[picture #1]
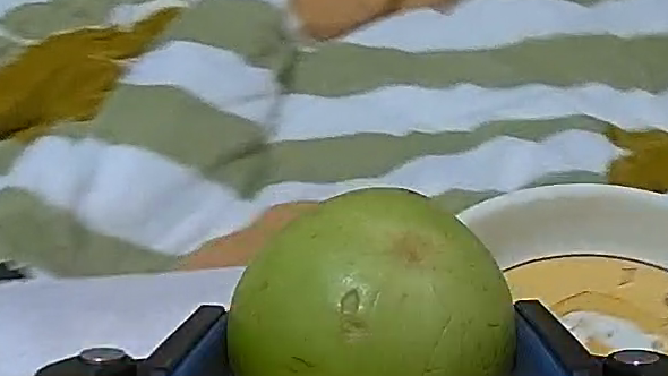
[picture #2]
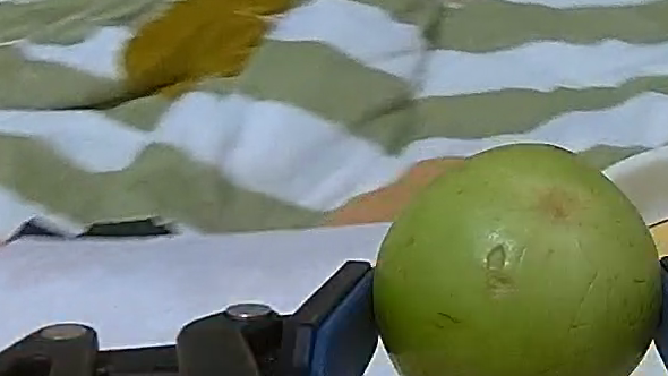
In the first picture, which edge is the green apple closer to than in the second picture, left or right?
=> left
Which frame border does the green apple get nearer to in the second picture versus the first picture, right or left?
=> right
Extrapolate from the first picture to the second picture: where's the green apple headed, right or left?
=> right
